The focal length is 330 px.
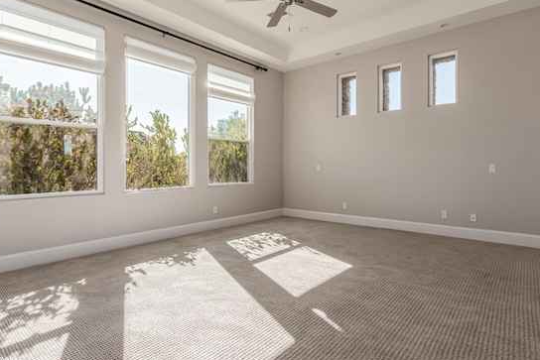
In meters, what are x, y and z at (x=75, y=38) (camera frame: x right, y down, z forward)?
(-2.33, -1.70, 3.86)

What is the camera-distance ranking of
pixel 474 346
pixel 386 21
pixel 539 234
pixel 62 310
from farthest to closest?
pixel 386 21 → pixel 539 234 → pixel 62 310 → pixel 474 346

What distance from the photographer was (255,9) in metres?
4.76

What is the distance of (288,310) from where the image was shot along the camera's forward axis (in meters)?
2.48

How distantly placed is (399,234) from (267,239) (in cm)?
209

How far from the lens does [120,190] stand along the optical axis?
4.29 m

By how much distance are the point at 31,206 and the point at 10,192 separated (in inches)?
9.4

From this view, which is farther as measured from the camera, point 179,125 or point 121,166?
point 179,125

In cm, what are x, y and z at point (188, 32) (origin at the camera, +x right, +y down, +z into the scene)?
(-125, -226, 492)

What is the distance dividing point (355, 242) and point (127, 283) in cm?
300

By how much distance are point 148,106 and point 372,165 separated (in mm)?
3852

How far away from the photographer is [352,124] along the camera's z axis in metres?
6.03

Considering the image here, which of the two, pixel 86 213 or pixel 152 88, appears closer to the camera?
pixel 86 213

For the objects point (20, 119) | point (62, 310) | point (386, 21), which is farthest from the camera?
point (386, 21)

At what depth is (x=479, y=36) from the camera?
4.63 meters

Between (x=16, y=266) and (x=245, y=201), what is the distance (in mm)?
3581

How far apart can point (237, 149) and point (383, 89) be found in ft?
9.33

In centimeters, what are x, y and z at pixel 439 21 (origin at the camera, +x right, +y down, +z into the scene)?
(241, -227, 459)

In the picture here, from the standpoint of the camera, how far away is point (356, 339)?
2.07 meters

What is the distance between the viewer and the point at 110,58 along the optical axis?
4130 mm

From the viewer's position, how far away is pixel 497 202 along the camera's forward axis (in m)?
4.57

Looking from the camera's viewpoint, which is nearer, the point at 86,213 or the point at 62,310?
the point at 62,310

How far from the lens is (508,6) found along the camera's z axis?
418cm
